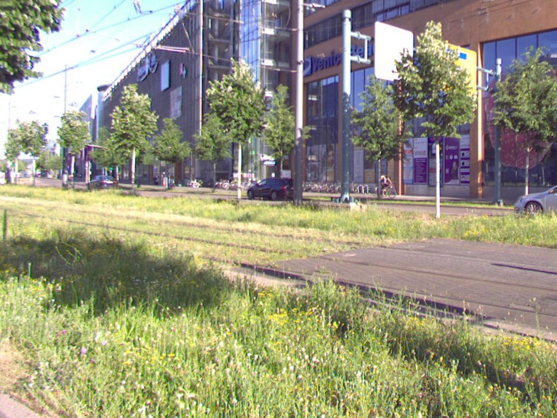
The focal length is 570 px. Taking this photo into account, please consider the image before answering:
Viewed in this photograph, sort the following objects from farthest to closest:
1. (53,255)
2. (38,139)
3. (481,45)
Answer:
(38,139) > (481,45) > (53,255)

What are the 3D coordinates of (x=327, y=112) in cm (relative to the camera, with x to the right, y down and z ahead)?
(459, -874, 5248)

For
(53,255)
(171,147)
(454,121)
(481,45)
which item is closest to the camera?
(53,255)

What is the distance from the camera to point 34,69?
1042cm

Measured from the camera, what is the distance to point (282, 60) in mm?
61286

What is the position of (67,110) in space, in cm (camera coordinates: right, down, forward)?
(-1602, -749, 4680)

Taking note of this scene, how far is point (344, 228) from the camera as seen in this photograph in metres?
16.8

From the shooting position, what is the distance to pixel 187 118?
74.3m

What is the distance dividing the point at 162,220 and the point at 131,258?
12208 mm

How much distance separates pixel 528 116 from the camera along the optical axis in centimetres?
2557

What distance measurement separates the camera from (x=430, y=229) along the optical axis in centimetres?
1501

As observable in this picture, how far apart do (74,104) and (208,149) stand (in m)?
11.2

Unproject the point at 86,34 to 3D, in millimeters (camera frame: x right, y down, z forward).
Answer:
(-5683, -5121, 17949)

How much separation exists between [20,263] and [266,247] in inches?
210

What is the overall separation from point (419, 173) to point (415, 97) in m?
25.4

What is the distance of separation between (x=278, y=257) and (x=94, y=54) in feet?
48.5

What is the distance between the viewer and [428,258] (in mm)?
10899

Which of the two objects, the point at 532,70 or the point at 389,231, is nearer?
the point at 389,231

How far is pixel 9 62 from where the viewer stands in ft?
30.4

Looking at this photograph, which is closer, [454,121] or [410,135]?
[454,121]

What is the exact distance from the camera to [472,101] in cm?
1640

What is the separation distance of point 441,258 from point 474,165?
28.2 m

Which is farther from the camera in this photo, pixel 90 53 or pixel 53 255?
pixel 90 53
